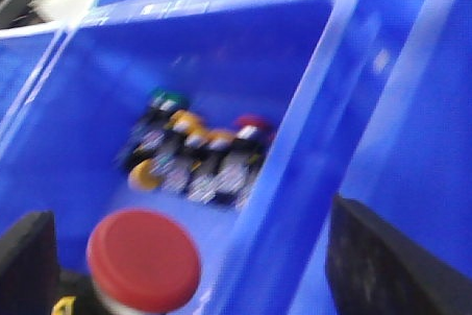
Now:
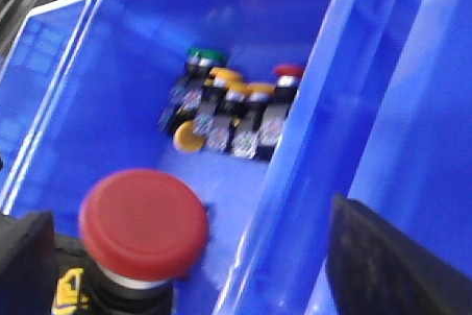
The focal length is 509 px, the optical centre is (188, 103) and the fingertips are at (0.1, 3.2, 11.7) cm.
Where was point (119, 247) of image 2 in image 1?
[123, 275]
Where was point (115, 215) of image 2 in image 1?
[120, 248]
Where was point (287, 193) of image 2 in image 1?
[256, 240]
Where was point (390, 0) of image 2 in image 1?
[354, 75]
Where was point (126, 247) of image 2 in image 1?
[129, 275]
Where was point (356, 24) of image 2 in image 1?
[326, 92]
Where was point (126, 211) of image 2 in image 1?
[128, 242]
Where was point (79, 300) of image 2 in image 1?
out of view
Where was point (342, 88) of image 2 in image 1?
[310, 147]
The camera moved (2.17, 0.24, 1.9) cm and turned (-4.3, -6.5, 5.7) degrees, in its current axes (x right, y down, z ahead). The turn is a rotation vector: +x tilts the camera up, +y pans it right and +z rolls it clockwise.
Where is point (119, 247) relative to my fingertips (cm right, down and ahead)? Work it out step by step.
Match in image 1: (123, 275)
Lens distortion: small
Without the rotation = (123, 275) rotated by (4.3, 6.5, -5.7) degrees = (197, 235)
Parallax in x = 197 - 119 = 78 px
Pixels from centre = 197 - 188 = 9 px
Depth = (focal length * move right - pixels from centre * move ahead) / parallax = (509 * 2.17 - 9 * 1.9) / 78 = (1104.53 - 17.1) / 78 = 1087.43 / 78 = 13.9 cm
Right of the camera = (x - centre x) * depth / focal length = (119 - 188) * 13.9 / 509 = -1.9 cm
Down from the camera = (y - centre y) * depth / focal length = (247 - 103) * 13.9 / 509 = 3.9 cm
Offset = (right, down, depth) - fingertips = (-1.9, 3.9, 13.9) - (0.1, 3.2, 11.7) = (-2.0, 0.7, 2.2) cm
Between the fingers? no
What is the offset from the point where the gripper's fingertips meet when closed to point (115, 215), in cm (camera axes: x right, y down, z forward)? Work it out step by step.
Match in image 1: (120, 248)
Lens distortion: small
Without the rotation = (120, 248) rotated by (4.3, 6.5, -5.7) degrees = (191, 210)
Parallax in x = 191 - 115 = 76 px
Pixels from centre = 191 - 188 = 3 px
Depth = (focal length * move right - pixels from centre * move ahead) / parallax = (509 * 2.17 - 3 * 1.9) / 76 = (1104.53 - 5.7) / 76 = 1098.83 / 76 = 14.5 cm
Right of the camera = (x - centre x) * depth / focal length = (115 - 188) * 14.5 / 509 = -2.1 cm
Down from the camera = (y - centre y) * depth / focal length = (215 - 103) * 14.5 / 509 = 3.2 cm
Offset = (right, down, depth) - fingertips = (-2.1, 3.2, 14.5) - (0.1, 3.2, 11.7) = (-2.2, 0.0, 2.8) cm
Between the fingers? no
